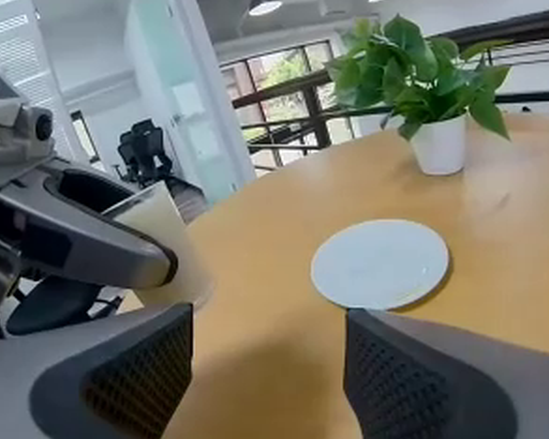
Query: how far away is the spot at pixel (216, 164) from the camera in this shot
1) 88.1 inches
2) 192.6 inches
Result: 1) 88.1 inches
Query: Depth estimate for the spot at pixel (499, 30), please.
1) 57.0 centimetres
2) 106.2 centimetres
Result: 1) 57.0 centimetres
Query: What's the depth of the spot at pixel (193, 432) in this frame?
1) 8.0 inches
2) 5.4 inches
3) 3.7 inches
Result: 1) 8.0 inches
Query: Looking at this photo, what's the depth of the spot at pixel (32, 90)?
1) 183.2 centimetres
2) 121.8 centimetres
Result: 2) 121.8 centimetres
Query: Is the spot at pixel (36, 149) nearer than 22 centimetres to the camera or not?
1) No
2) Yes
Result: 2) Yes
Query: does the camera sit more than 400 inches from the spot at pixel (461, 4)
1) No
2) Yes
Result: 1) No
